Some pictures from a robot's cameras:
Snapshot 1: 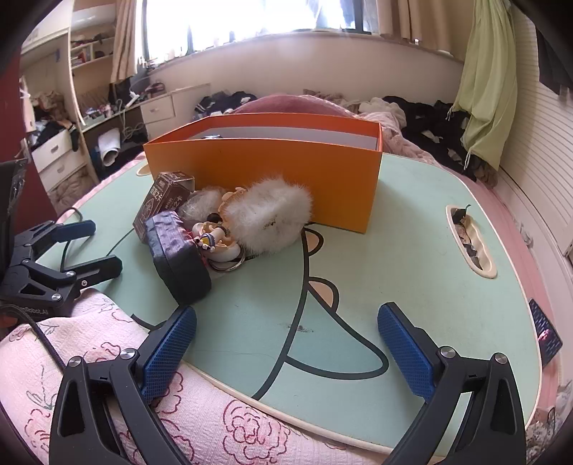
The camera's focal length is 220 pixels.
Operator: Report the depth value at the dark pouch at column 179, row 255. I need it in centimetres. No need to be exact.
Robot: Approx. 10 cm.
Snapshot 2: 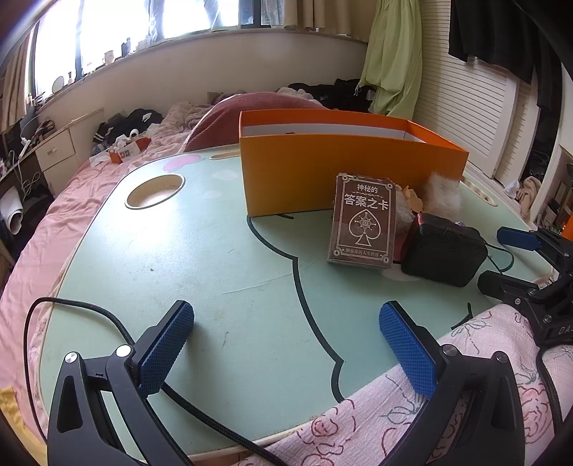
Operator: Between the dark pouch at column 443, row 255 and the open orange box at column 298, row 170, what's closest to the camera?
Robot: The dark pouch.
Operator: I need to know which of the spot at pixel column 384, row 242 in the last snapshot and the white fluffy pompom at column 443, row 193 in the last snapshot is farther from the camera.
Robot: The white fluffy pompom at column 443, row 193 in the last snapshot.
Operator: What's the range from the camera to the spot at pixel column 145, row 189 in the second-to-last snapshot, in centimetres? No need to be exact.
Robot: Approx. 25 cm.
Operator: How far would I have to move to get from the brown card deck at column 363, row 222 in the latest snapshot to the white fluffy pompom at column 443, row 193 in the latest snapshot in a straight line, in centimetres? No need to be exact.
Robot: Approx. 9 cm.
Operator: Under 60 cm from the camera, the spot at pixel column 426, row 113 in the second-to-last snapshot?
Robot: No.
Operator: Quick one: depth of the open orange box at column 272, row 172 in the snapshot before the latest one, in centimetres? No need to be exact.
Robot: Approx. 16 cm.
